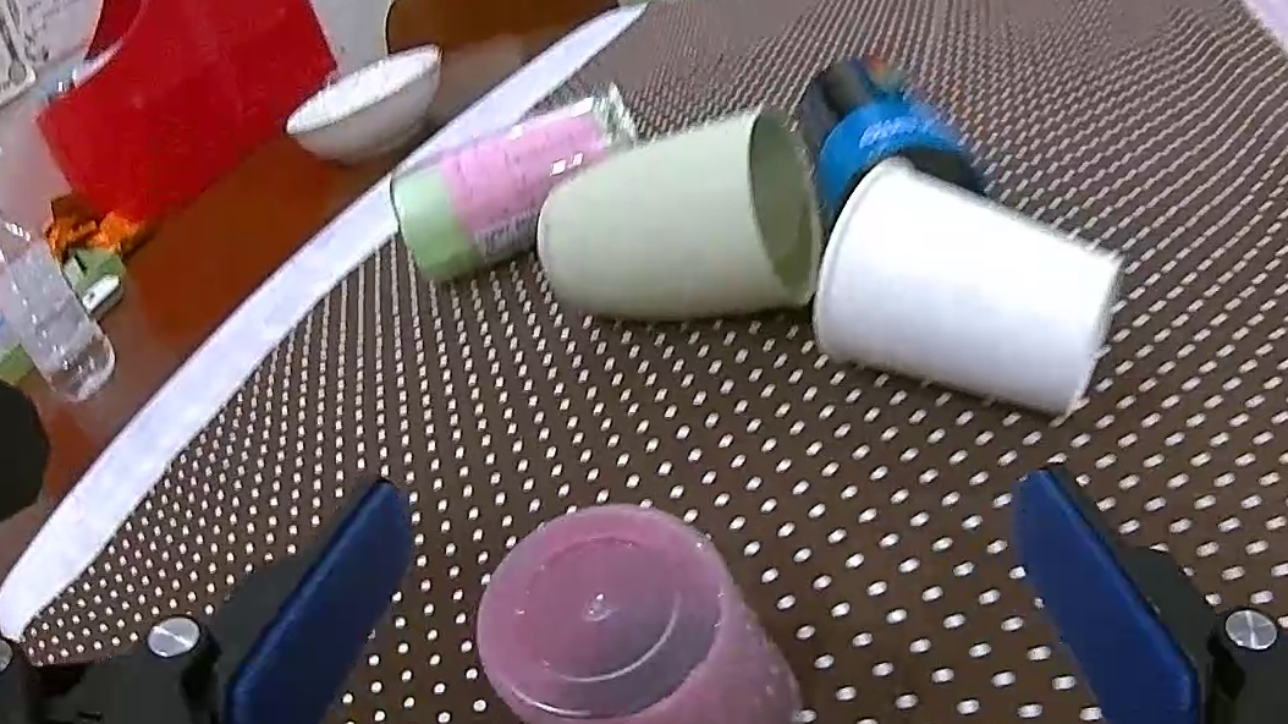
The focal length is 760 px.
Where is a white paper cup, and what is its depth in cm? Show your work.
Location: (935, 284)
Edges: (940, 383), (991, 203)
Size in pixels = √((991 − 940)² + (383 − 203)²) = 187 px
Actual size ≈ 5.9 cm
Distance = focal length × actual size ÷ size in pixels = 760 × 5.9 ÷ 187 = 24.0 cm
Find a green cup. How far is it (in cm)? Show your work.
Location: (697, 223)
Edges: (666, 139), (690, 318)
Size in pixels = √((690 − 666)² + (318 − 139)²) = 181 px
Actual size ≈ 7.0 cm
Distance = focal length × actual size ÷ size in pixels = 760 × 7.0 ÷ 181 = 29.4 cm
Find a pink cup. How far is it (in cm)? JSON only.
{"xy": [622, 642], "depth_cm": 13.1}
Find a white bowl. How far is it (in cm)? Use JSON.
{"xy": [364, 113], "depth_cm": 60.5}
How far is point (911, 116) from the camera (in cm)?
29.3
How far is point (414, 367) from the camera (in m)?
0.340
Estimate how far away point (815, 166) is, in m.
0.317
